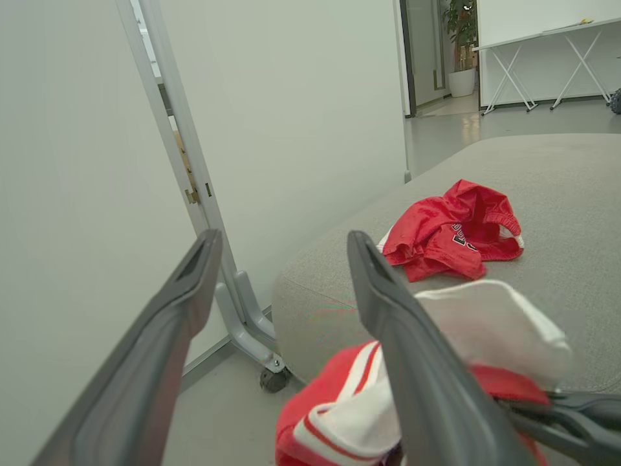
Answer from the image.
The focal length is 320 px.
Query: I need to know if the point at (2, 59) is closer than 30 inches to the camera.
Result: Yes.
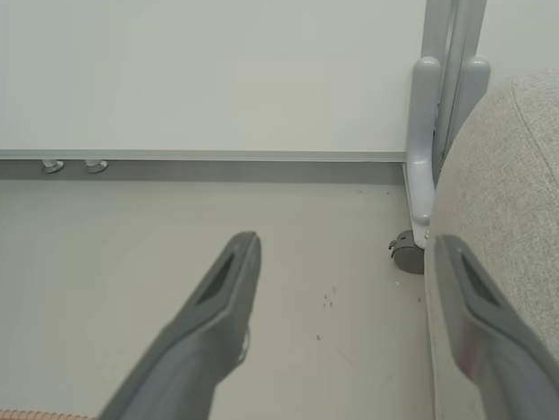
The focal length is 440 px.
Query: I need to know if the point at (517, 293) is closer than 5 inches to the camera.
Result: No.
